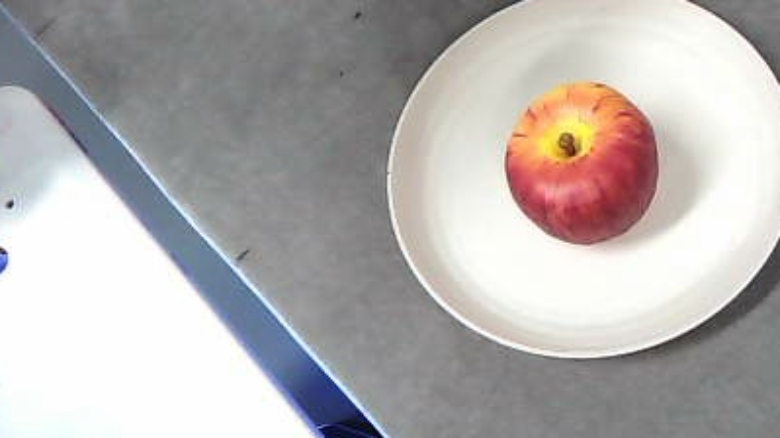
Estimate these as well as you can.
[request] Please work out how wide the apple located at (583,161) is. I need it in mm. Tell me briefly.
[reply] Something like 72 mm.
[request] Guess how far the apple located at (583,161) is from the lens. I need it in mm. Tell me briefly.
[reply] 394 mm.
